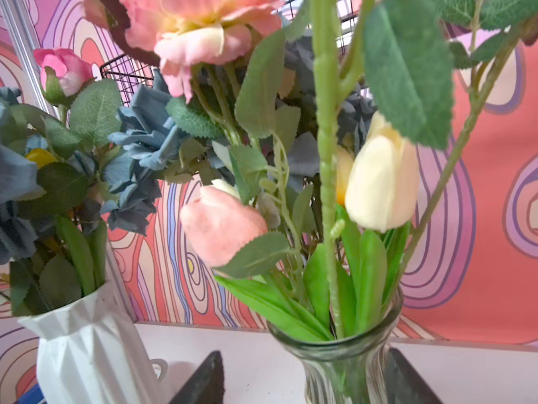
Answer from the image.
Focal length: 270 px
### Where would you grab the white vase, its right or left side, to pull it in toward the middle of the image?
right

### Turning the photo 90 degrees so its right edge becomes the bottom, would the white vase be below or above the gripper?
above

